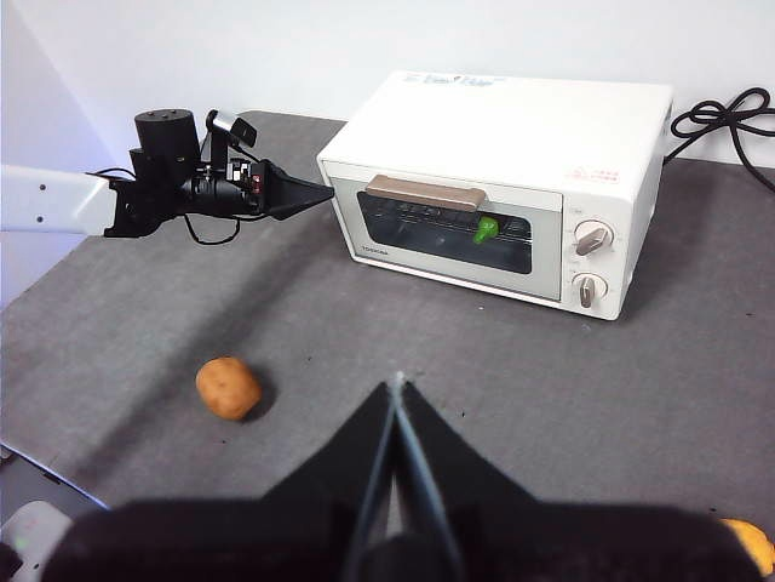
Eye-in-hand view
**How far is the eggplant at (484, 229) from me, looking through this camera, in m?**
around 0.616 metres

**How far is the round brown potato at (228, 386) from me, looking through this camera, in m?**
around 0.627 metres

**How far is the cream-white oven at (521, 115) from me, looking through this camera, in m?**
around 0.626 metres

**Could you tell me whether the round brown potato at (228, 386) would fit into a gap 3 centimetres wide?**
no

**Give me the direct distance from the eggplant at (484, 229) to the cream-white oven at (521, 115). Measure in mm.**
around 139 millimetres

